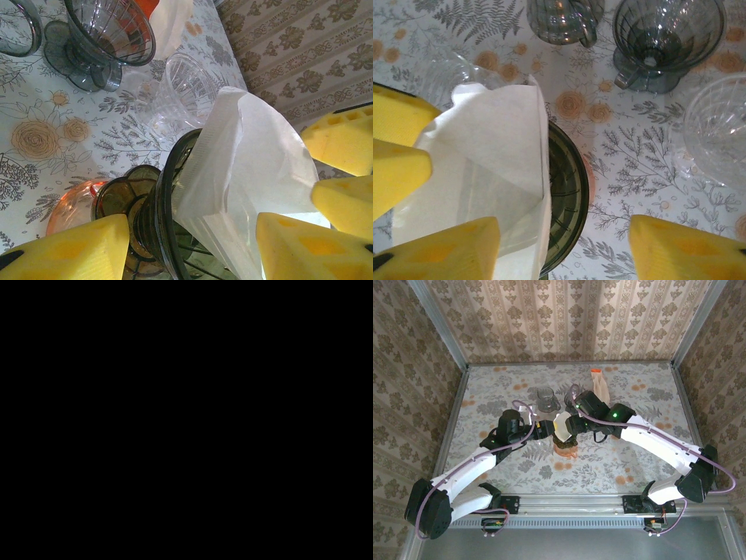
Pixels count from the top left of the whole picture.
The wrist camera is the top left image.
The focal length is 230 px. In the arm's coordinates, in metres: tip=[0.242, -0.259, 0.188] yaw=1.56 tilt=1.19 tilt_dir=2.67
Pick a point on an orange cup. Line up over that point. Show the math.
Orange cup: at (70, 204)
Going straight down, the gripper lands at: (191, 223)
Error right in the image ~ 0.012 m (measured parallel to the ground, though from here the point appears left of the landing spot)
Error up in the image ~ 0.041 m
Image right, in the arm's axes = (cos(yaw), sin(yaw)) = (cos(1.56), sin(1.56)) = (0.011, 1.000)
Image up, in the arm's axes = (-sin(yaw), cos(yaw)) = (-1.000, 0.011)
Move = error right * image right + error up * image up = 0.012 * (0.011, 1.000) + 0.041 * (-1.000, 0.011) = (-0.041, 0.012) m
Goal = tip + move = (0.242, -0.259) + (-0.041, 0.012) = (0.201, -0.247) m
Distance to move = sqrt((-0.041)**2 + 0.012**2) = 0.043 m
Lined up before moving (within 0.02 m)? 0.043 >= 0.02, so no
